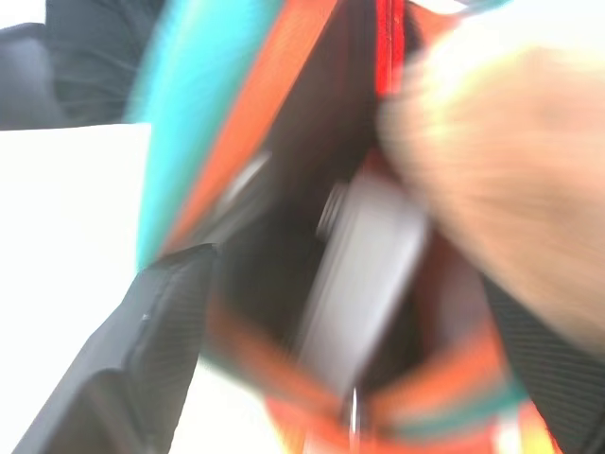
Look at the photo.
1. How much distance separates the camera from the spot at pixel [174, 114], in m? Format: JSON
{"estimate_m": 0.075}
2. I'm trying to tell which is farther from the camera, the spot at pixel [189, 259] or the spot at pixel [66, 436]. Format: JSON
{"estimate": "spot at pixel [189, 259]"}
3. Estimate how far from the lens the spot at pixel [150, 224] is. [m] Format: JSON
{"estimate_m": 0.074}
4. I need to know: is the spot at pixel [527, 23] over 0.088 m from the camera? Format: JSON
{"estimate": false}
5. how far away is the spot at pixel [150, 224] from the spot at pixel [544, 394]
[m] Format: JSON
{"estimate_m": 0.082}
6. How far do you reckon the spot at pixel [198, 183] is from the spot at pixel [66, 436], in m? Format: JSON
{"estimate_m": 0.051}
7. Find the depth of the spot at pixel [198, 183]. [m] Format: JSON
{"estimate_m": 0.081}
